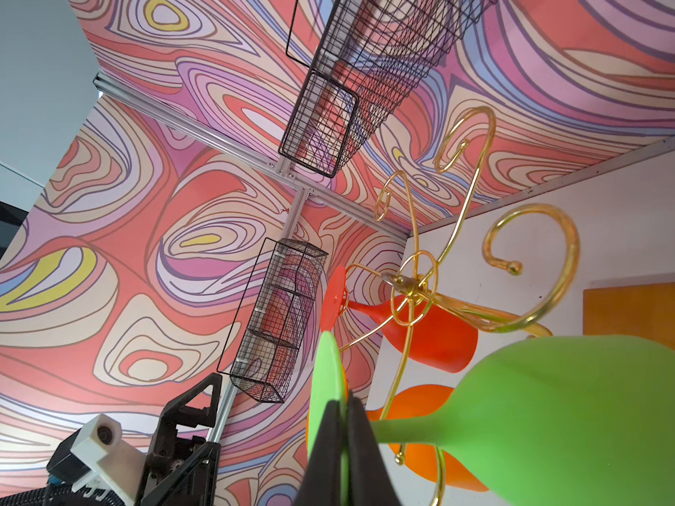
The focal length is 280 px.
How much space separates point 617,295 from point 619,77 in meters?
0.257

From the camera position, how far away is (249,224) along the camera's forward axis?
0.826 m

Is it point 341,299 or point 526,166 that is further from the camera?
point 526,166

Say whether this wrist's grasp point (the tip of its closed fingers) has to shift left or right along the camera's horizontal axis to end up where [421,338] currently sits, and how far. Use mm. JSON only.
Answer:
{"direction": "right", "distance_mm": 96}

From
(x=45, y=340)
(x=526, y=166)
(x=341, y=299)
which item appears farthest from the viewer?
(x=45, y=340)

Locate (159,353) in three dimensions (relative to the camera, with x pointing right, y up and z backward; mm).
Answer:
(-446, -236, -715)

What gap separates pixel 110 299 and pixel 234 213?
1.167ft

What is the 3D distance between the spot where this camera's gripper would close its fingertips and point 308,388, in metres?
0.806

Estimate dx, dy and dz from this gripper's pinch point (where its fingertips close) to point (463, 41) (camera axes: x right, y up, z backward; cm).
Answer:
(17.3, 32.0, -29.0)

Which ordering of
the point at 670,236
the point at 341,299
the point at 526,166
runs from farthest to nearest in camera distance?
the point at 526,166 → the point at 670,236 → the point at 341,299

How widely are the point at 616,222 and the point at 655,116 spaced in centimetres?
13.6

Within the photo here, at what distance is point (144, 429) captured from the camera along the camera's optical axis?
2.251ft

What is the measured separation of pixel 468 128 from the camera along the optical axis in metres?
0.507

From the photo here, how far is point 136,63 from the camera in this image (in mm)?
653

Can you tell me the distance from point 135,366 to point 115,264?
0.788ft

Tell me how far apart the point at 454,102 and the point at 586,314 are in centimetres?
35.4

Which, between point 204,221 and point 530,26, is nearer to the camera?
point 530,26

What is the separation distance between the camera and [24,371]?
625 mm

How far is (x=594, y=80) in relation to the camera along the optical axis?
0.367 metres

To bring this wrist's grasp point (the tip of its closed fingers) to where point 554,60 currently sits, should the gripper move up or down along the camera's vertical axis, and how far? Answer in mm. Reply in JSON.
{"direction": "up", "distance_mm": 284}

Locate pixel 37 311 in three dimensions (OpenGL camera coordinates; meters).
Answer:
(-0.680, -0.125, -0.645)

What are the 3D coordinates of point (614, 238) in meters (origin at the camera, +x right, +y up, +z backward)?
(0.388, 0.020, -0.394)

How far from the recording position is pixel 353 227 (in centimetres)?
94.0

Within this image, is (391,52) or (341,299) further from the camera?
(391,52)

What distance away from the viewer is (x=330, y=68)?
17.39 inches

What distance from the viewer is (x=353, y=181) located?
2.654ft

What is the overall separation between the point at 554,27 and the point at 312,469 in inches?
18.88
